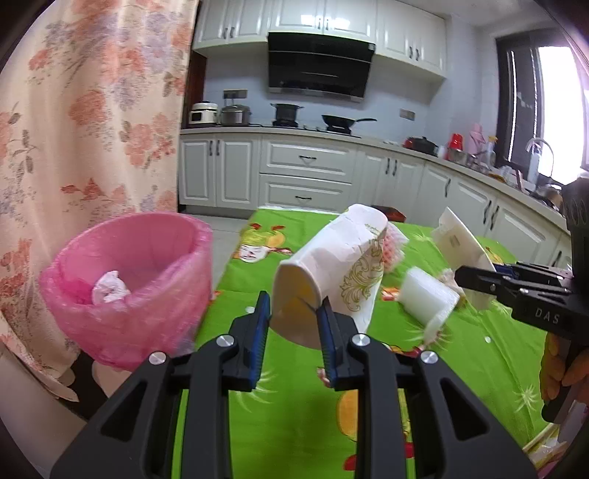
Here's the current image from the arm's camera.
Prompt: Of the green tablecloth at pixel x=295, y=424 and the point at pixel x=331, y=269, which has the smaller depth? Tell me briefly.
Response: Pretty sure it's the point at pixel x=331, y=269.

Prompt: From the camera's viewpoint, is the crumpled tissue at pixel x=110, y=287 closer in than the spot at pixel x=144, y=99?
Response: Yep

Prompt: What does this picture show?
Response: It shows two black grippers at a green-covered table in a kitchen, with white paper items and a pink-lined bin nearby.

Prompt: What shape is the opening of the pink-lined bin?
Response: It is round.

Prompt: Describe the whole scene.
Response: A table with a bright green patterned cover stands in a kitchen, with white paper items on it and a pink-lined bin beside it. Black gripper jaws reach in from the bottom, and another gripper held by a hand comes in from the right. Behind them are pale cabinets, a counter with pots and pans, and a floral curtain on the left.

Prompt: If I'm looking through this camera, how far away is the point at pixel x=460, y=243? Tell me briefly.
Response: Roughly 157 mm from the viewpoint.

